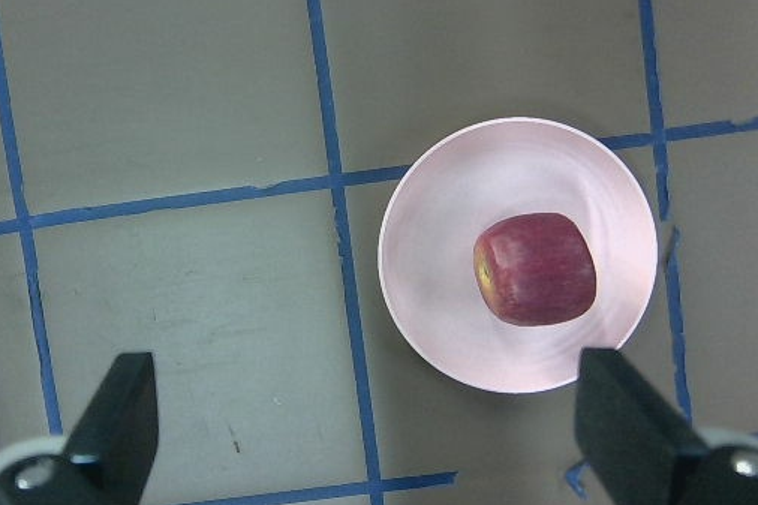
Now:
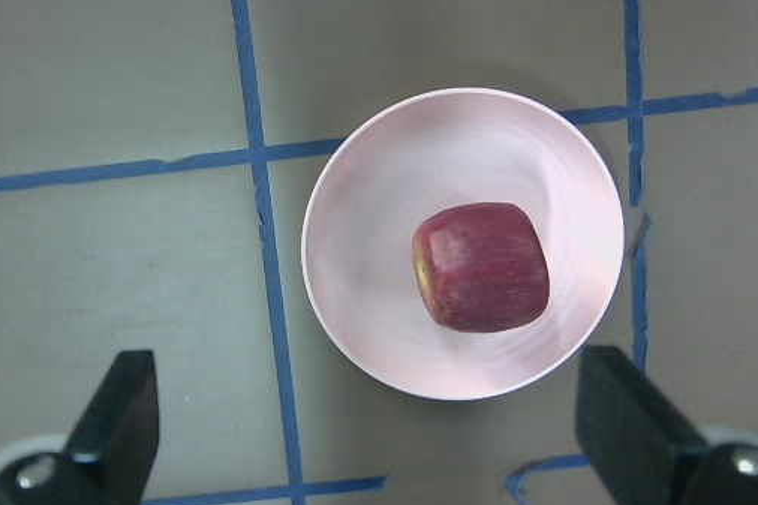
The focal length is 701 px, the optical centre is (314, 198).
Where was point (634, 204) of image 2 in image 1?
[663, 218]
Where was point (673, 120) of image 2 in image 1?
[692, 144]
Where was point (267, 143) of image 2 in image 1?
[344, 170]
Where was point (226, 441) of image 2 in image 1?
[310, 439]
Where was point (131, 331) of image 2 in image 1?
[227, 339]
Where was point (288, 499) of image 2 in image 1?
[367, 495]
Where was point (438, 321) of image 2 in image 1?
[500, 315]
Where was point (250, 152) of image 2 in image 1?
[330, 178]
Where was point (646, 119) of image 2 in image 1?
[669, 144]
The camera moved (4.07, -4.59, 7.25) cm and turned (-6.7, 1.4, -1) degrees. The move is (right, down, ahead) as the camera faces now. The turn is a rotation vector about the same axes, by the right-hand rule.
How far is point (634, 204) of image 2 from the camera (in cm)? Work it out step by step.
Match in image 1: (663, 218)
Lens distortion: small
With the camera's turn undone = (663, 218) rotated by (6.7, -1.4, 1) degrees = (643, 142)
Disparity in y = 142 - 204 = -62 px
Pixels from centre = 142 - 198 = -56 px
Depth = (focal length * move down - pixels from centre * move ahead) / disparity = (701 * (-4.59) - (-56) * 7.25) / (-62) = (-3217.59 - (-406)) / (-62) = -2811.59 / (-62) = 45.3 cm
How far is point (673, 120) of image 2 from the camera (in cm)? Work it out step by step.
Match in image 1: (692, 144)
Lens distortion: small
With the camera's turn undone = (692, 144) rotated by (6.7, -1.4, 1) degrees = (677, 68)
Disparity in y = 68 - 120 = -52 px
Pixels from centre = 68 - 198 = -130 px
Depth = (focal length * move down - pixels from centre * move ahead) / disparity = (701 * (-4.59) - (-130) * 7.25) / (-52) = (-3217.59 - (-942.5)) / (-52) = -2275.09 / (-52) = 43.8 cm
